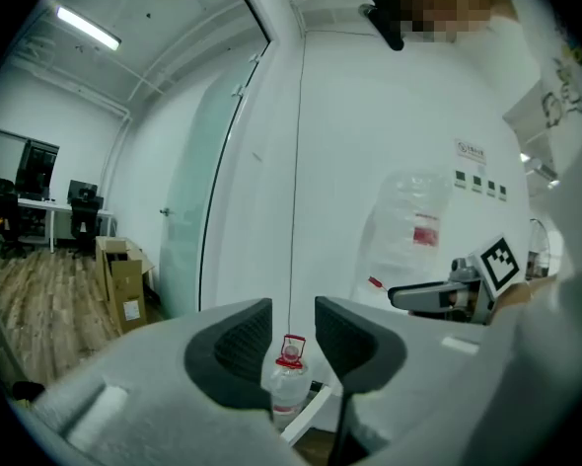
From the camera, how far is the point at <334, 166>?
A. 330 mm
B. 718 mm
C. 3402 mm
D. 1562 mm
B. 718 mm
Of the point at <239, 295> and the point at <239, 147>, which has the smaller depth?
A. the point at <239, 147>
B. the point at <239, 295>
A. the point at <239, 147>
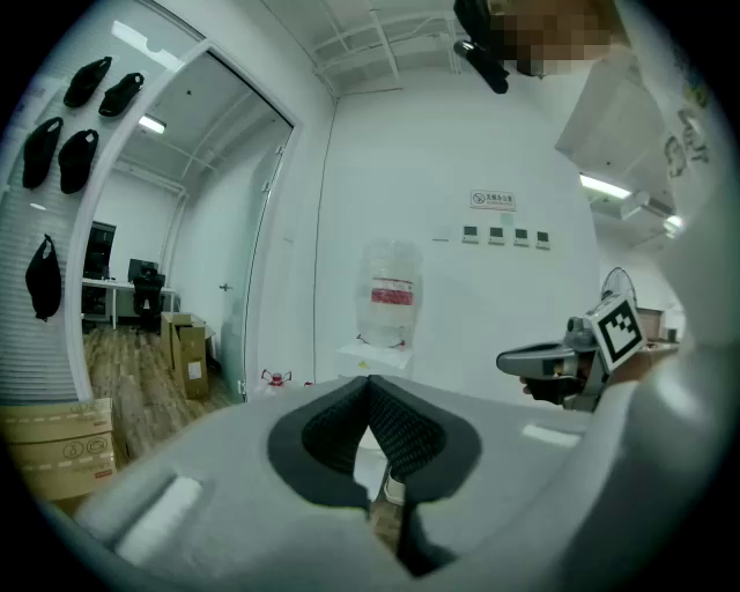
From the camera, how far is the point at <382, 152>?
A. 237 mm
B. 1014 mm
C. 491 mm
B. 1014 mm
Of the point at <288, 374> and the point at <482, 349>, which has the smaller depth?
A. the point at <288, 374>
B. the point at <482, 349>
B. the point at <482, 349>
